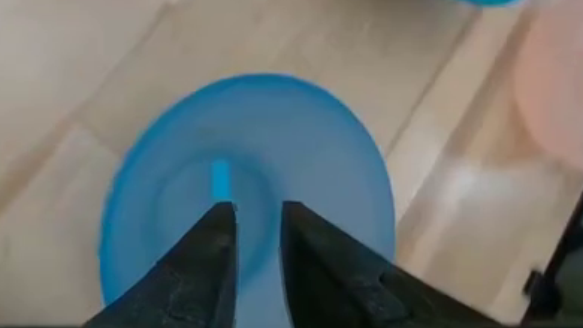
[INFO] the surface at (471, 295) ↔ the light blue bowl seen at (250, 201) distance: 23.9 centimetres
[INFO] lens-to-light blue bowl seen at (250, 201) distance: 31.7 centimetres
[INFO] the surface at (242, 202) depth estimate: 31.4 centimetres
